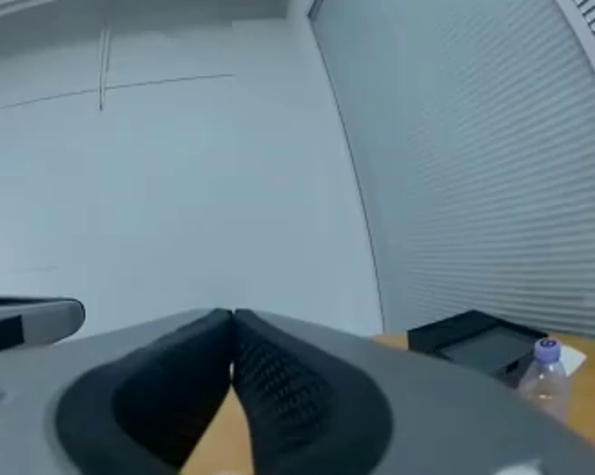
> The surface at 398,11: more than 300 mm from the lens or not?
yes
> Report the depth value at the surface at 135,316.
~1327 mm
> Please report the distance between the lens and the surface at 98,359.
~62 mm
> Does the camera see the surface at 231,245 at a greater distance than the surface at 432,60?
yes
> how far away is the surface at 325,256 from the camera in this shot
~1644 mm
